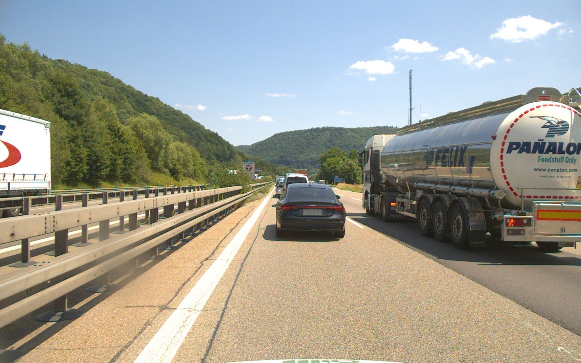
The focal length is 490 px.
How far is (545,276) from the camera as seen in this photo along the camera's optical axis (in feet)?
26.6

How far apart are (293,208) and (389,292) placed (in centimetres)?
555

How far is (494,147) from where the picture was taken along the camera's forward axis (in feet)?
33.0

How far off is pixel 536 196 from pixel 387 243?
370 cm

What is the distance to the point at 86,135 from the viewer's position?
57890 mm

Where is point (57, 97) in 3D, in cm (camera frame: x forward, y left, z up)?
(5613, 2734, 883)

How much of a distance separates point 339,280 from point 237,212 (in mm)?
15408

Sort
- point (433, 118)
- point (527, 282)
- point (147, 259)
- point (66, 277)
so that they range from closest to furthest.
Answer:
point (66, 277)
point (527, 282)
point (147, 259)
point (433, 118)

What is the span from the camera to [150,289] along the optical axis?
6653 millimetres

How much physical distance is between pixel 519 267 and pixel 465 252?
5.90 ft

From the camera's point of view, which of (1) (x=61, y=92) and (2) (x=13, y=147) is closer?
(2) (x=13, y=147)

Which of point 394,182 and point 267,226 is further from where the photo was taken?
point 394,182

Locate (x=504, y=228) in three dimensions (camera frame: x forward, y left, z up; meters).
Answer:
(11.04, -4.73, -1.08)

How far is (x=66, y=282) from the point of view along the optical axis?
4.58 metres

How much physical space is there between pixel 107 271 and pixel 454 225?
345 inches

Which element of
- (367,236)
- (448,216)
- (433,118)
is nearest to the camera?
(448,216)

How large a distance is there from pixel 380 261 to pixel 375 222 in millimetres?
9067

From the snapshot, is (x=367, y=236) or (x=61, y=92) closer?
(x=367, y=236)

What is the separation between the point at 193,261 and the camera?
8.98 metres

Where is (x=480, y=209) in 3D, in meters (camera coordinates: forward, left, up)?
(10.61, -4.02, -0.64)

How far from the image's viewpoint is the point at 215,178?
2787 centimetres

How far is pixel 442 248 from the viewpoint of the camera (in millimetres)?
11210

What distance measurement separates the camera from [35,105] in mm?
47373
